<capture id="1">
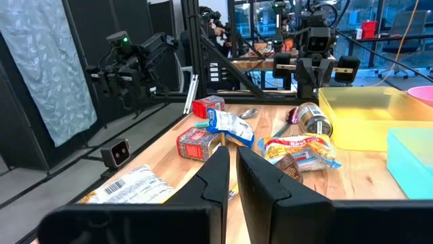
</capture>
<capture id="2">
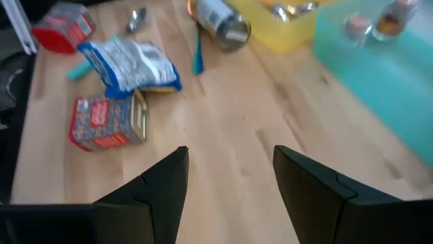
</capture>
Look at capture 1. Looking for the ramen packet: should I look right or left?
right

